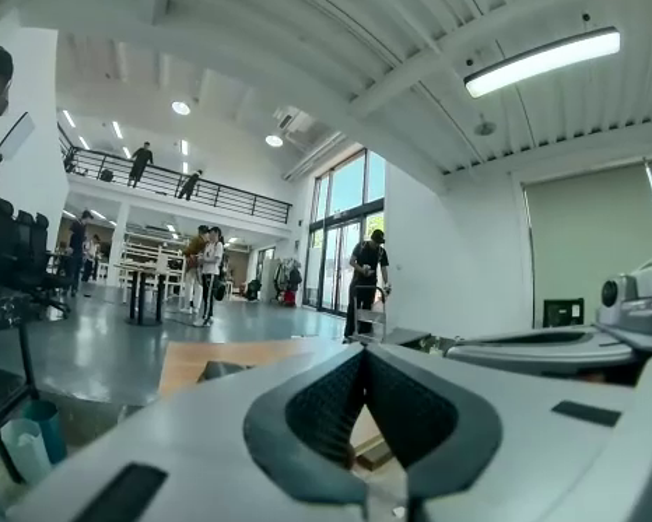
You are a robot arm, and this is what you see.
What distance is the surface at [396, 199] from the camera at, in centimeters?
370.4
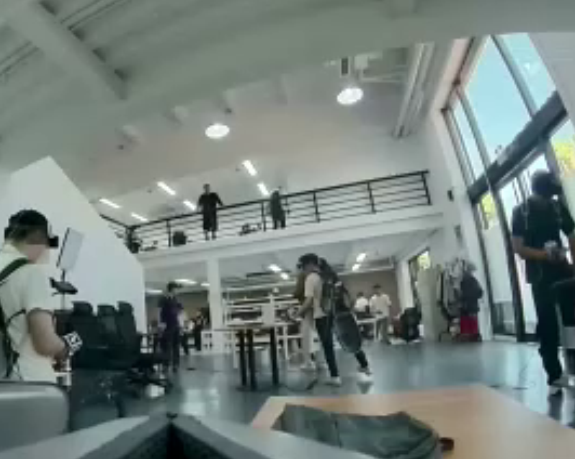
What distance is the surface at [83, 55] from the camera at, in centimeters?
168.3
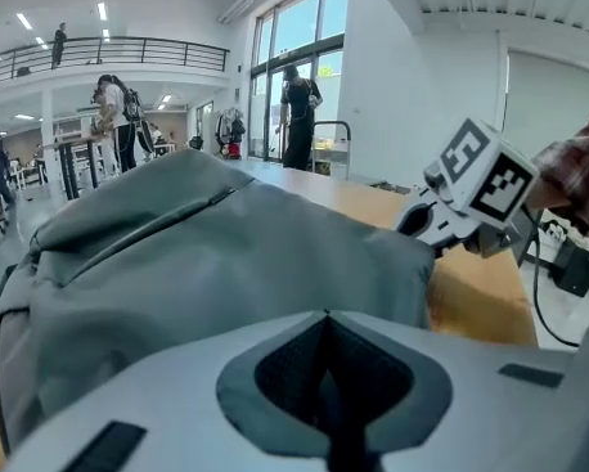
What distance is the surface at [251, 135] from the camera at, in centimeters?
512.0
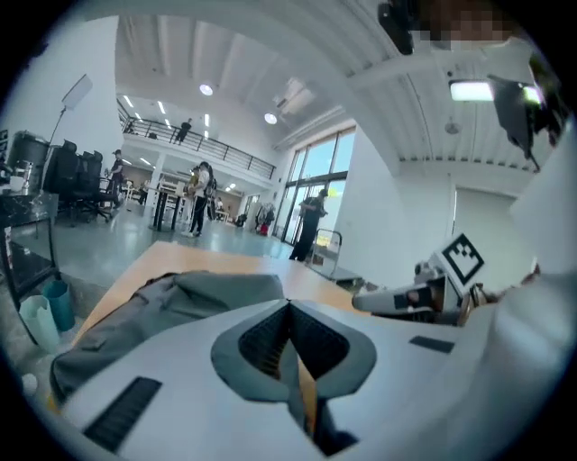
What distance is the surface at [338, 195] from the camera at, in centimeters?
372.7
